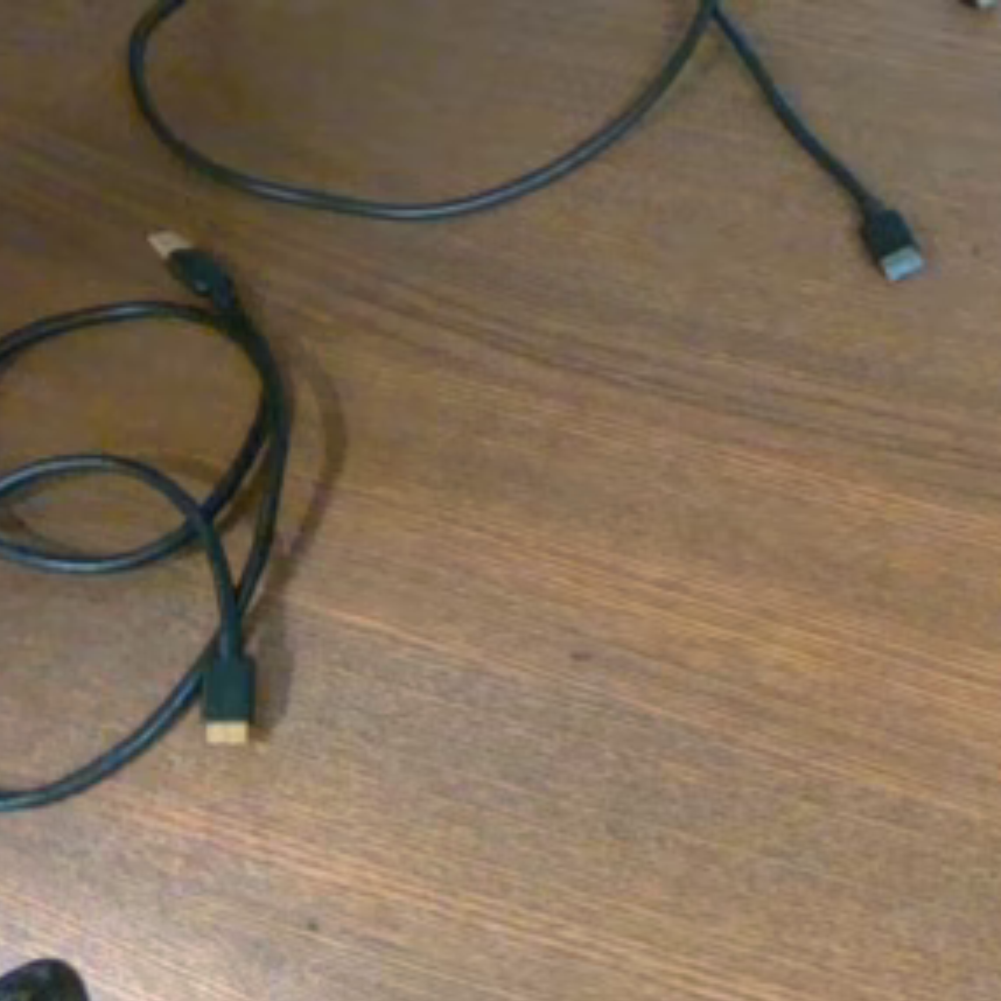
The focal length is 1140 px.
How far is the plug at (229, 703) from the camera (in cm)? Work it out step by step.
True size: about 2.7 cm
Edges: (229, 656), (229, 743)
Apparent size = 743 - 656 = 87 px
Depth = focal length * true size / apparent size = 1140 * 2.7 / 87 = 35.4 cm
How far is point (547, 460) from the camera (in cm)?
38.1
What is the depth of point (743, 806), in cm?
33.3
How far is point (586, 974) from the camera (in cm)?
31.9
